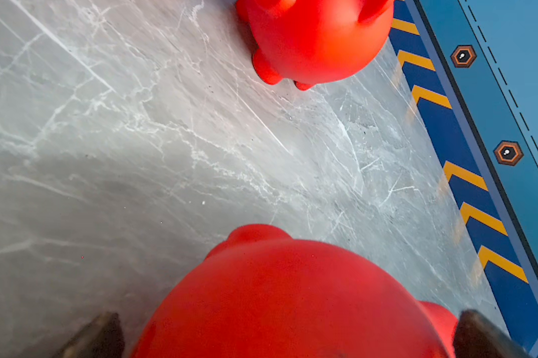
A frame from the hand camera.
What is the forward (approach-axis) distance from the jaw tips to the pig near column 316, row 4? approx. 14.7 centimeters
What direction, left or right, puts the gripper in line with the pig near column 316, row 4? right
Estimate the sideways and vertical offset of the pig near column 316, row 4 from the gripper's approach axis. right: 1.5 centimeters / up: 6.6 centimeters
